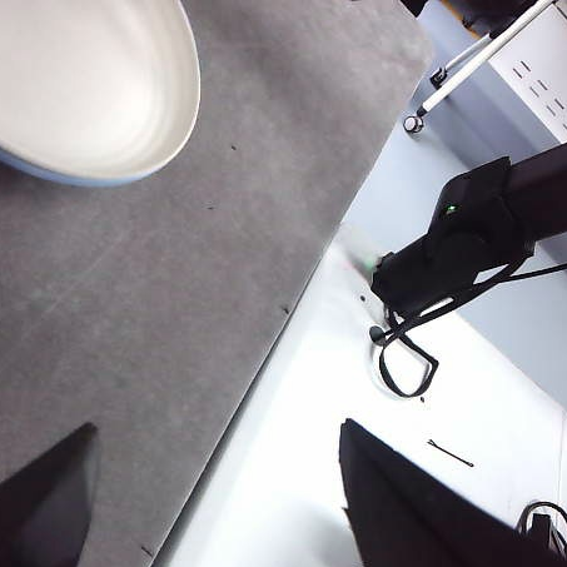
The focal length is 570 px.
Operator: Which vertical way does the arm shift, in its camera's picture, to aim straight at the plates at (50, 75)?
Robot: Up
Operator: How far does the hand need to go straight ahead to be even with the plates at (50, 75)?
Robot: Roughly 32.5 cm
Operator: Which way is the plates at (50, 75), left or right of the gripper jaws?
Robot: Left
